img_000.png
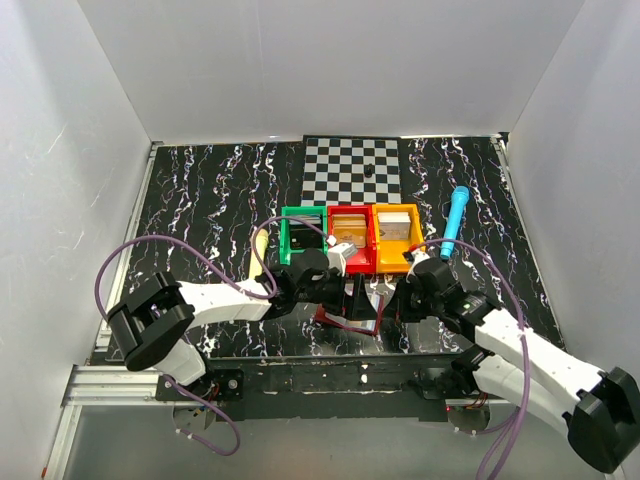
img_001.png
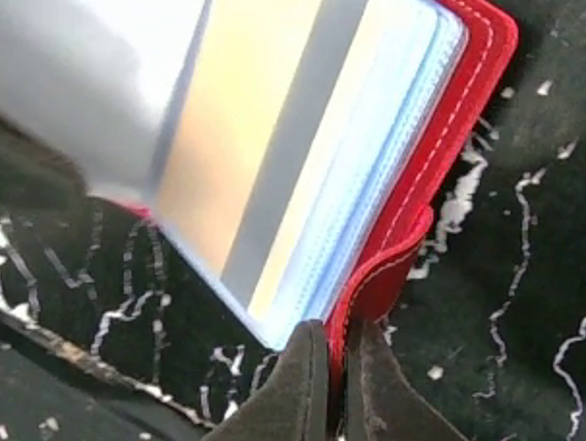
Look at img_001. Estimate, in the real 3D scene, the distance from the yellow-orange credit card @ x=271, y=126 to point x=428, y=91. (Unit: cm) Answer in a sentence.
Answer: In the real scene, the yellow-orange credit card @ x=271, y=126 and point x=428, y=91 are separated by 4.3 cm, point to point.
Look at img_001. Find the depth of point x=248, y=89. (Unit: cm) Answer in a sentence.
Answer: The distance between the lens and point x=248, y=89 is 19.0 cm.
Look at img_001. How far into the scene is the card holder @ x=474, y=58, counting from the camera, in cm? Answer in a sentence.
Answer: The distance between the lens and the card holder @ x=474, y=58 is 16.1 cm.
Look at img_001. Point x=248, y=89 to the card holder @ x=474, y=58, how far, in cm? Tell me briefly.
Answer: Straight-line distance, point x=248, y=89 to the card holder @ x=474, y=58: 5.8 cm.
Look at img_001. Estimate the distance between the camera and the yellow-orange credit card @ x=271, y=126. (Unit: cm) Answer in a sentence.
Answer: From the lens, the yellow-orange credit card @ x=271, y=126 is about 18.6 cm away.
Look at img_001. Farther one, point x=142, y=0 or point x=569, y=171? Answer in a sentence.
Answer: Of point x=142, y=0 and point x=569, y=171, the more remote from the camera is point x=142, y=0.
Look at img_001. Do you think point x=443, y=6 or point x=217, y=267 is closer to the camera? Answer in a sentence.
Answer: Of point x=443, y=6 and point x=217, y=267, the one in front from the camera's view is point x=443, y=6.
